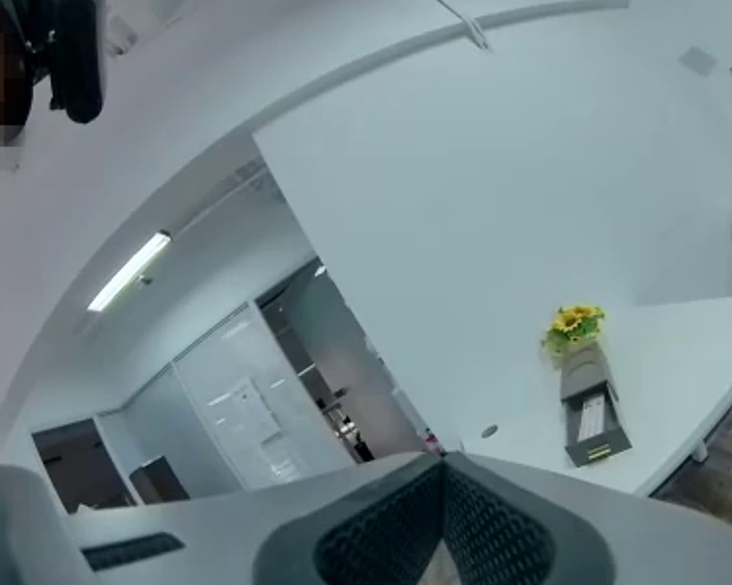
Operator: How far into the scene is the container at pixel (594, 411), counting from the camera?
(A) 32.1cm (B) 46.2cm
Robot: (B) 46.2cm
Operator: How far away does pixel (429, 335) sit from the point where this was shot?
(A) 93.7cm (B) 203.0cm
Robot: (A) 93.7cm
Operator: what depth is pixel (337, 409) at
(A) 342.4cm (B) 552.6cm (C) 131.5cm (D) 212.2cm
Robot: (A) 342.4cm
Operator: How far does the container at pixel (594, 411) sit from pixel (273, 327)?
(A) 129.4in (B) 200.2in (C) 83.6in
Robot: (A) 129.4in
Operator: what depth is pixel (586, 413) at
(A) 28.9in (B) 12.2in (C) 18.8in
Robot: (C) 18.8in
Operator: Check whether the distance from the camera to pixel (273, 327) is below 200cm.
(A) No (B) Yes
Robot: (A) No
